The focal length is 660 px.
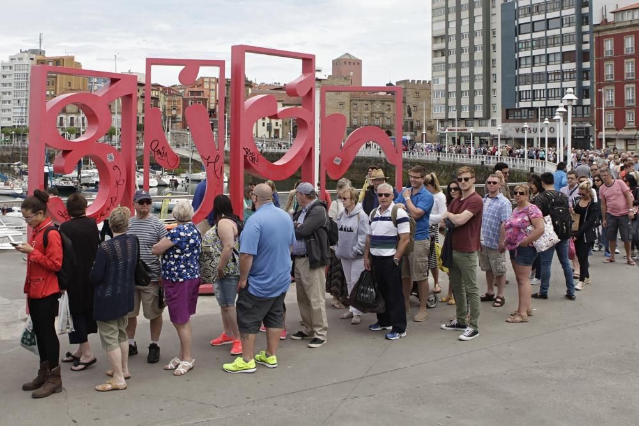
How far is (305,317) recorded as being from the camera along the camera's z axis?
21.6 ft

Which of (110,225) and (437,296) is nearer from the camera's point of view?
(110,225)

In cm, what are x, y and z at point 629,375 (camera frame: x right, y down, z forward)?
(259, 136, 549)

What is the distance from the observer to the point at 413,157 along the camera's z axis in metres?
62.8

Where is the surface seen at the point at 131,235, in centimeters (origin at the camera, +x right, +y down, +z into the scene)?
(-149, 18, 523)

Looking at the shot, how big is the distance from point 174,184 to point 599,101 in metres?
44.4

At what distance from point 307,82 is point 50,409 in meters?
5.57

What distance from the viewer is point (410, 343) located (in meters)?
6.48

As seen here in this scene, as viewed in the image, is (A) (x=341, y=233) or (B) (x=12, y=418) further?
(A) (x=341, y=233)

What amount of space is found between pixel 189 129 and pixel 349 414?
5.03 m

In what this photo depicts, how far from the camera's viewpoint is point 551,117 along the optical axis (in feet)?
245

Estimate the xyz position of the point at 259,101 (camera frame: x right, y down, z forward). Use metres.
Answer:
(-0.77, -1.43, 8.47)

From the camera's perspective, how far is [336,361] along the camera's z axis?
19.4 ft

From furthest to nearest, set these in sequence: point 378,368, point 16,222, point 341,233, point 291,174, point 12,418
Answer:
point 16,222
point 291,174
point 341,233
point 378,368
point 12,418

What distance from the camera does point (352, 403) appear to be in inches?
192

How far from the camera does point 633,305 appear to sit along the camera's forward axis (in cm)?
801

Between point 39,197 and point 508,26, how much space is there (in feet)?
257

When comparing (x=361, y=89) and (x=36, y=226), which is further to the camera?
(x=361, y=89)

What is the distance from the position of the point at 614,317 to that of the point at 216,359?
14.9 feet

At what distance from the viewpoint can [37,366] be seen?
224 inches

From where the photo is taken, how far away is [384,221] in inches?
261

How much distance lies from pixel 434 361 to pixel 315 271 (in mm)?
1417

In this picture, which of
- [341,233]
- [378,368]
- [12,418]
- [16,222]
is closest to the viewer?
[12,418]
